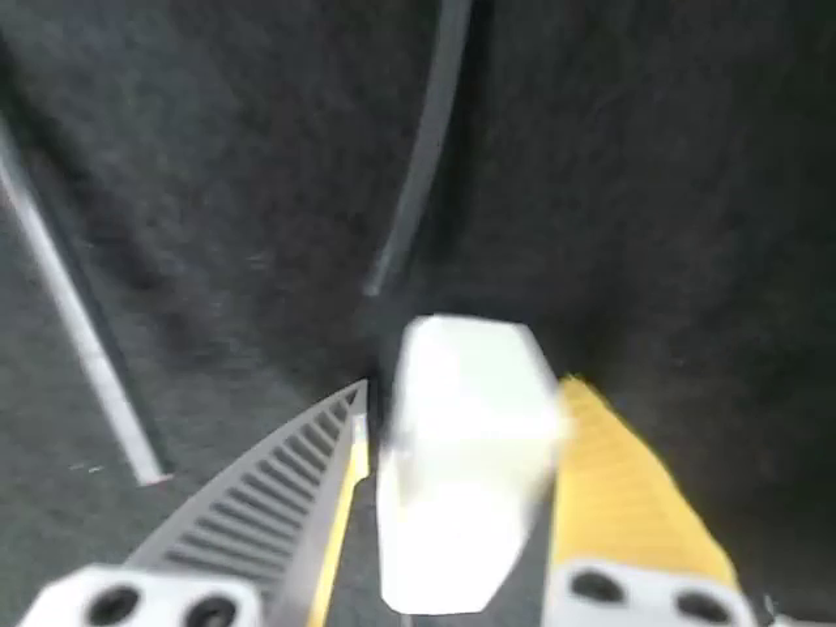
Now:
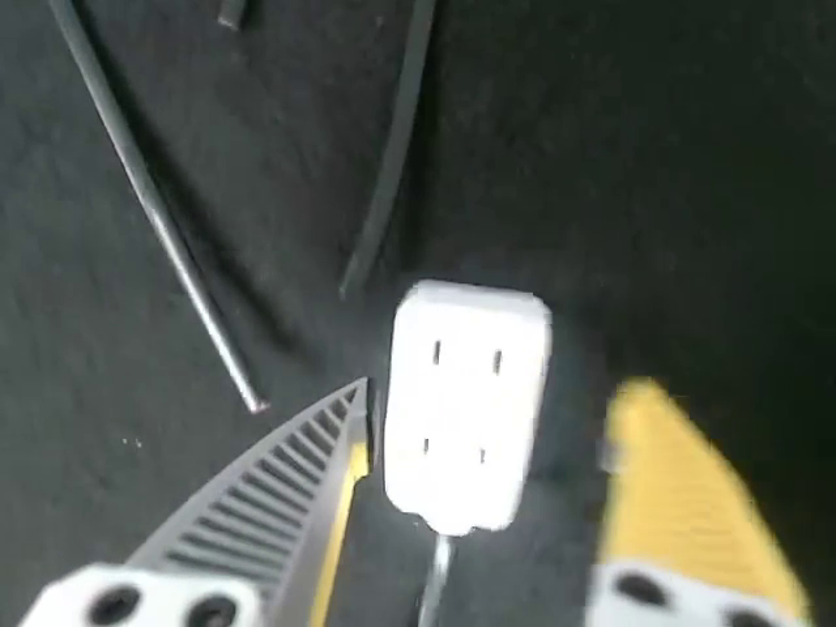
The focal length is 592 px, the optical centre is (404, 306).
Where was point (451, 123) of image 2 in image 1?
[503, 50]
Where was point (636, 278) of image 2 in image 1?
[726, 247]
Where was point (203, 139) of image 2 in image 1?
[146, 77]
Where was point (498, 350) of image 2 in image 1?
moved
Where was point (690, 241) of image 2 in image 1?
[795, 199]
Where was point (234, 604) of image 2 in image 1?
on the gripper
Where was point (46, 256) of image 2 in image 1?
out of view
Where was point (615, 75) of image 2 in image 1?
out of view
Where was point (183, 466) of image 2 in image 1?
[161, 489]
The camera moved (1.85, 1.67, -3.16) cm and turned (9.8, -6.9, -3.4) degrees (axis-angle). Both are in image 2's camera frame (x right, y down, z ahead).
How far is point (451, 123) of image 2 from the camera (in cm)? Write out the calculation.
In image 1: (503, 50)
Lens distortion: small
Corrected for the turn = (503, 50) rotated by (-9.8, 6.9, 3.4) degrees = (582, 166)
Disparity in x = 582 − 451 = 131 px
Pixels from centre = 582 − 404 = 178 px
Depth = (focal length × move right − pixels from centre × move ahead) / disparity = (592 × 1.85 − 178 × (-3.16)) / 131 = (1095.2 − (-562.48)) / 131 = 1657.68 / 131 = 12.7 cm
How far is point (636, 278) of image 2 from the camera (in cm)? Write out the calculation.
In image 1: (726, 247)
Lens distortion: small
Corrected for the turn = (726, 247) rotated by (-9.8, 6.9, 3.4) degrees = (826, 371)
Disparity in x = 826 − 636 = 190 px
Pixels from centre = 826 − 404 = 422 px
Depth = (focal length × move right − pixels from centre × move ahead) / disparity = (592 × 1.85 − 422 × (-3.16)) / 190 = (1095.2 − (-1333.52)) / 190 = 2428.72 / 190 = 12.8 cm
